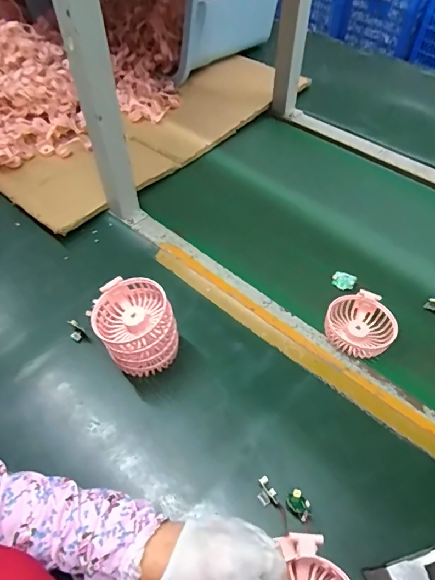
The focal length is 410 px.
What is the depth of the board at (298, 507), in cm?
42.8
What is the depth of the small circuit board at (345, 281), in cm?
60.8
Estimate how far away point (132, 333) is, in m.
0.474
